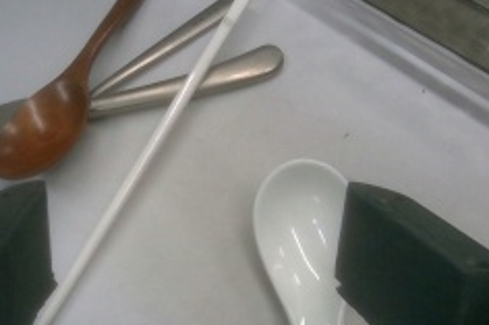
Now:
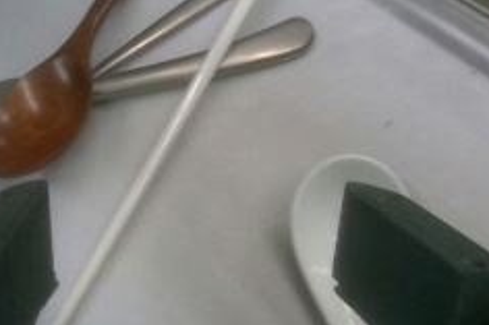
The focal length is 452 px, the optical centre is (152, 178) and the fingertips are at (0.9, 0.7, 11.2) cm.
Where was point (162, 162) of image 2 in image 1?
[147, 169]
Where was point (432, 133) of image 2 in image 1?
[384, 143]
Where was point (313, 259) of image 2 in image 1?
[272, 250]
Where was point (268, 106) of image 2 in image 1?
[241, 121]
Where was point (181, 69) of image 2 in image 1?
[166, 89]
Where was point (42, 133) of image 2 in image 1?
[44, 144]
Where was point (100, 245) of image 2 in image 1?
[90, 242]
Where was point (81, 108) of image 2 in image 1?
[79, 122]
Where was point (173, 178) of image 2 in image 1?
[156, 183]
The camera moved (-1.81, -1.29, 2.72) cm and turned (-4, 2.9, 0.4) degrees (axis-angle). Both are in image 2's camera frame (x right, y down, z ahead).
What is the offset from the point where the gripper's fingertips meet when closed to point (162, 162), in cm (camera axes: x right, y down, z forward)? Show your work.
In image 1: (147, 169)
Lens distortion: small
Corrected for the turn = (147, 169) rotated by (4, -2.9, -0.4) degrees = (124, 137)
Parallax in x = 124 - 162 = -38 px
Pixels from centre = 124 - 152 = -28 px
Depth = (focal length * move right - pixels from centre * move ahead) / parallax = (452 * (-1.81) - (-28) * 2.72) / (-38) = (-818.12 - (-76.16)) / (-38) = -741.96 / (-38) = 19.5 cm
Right of the camera = (x - centre x) * depth / focal length = (162 - 152) * 19.5 / 452 = 0.4 cm
Down from the camera = (y - centre y) * depth / focal length = (162 - 178) * 19.5 / 452 = -0.7 cm
From the fingertips = (right, down, depth) - fingertips = (0.4, -0.7, 19.5) - (0.9, 0.7, 11.2) = (-0.5, -1.4, 8.3) cm
Between the fingers? no
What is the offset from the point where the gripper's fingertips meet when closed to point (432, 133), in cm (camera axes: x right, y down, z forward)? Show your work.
In image 1: (384, 143)
Lens distortion: small
Corrected for the turn = (384, 143) rotated by (4, -2.9, -0.4) degrees = (357, 111)
Parallax in x = 357 - 432 = -75 px
Pixels from centre = 357 - 152 = 205 px
Depth = (focal length * move right - pixels from centre * move ahead) / parallax = (452 * (-1.81) - 205 * 2.72) / (-75) = (-818.12 - 557.6) / (-75) = -1375.72 / (-75) = 18.3 cm
Right of the camera = (x - centre x) * depth / focal length = (432 - 152) * 18.3 / 452 = 11.3 cm
Down from the camera = (y - centre y) * depth / focal length = (133 - 178) * 18.3 / 452 = -1.8 cm
From the fingertips = (right, down, depth) - fingertips = (11.3, -1.8, 18.3) - (0.9, 0.7, 11.2) = (10.4, -2.5, 7.1) cm
Between the fingers? no
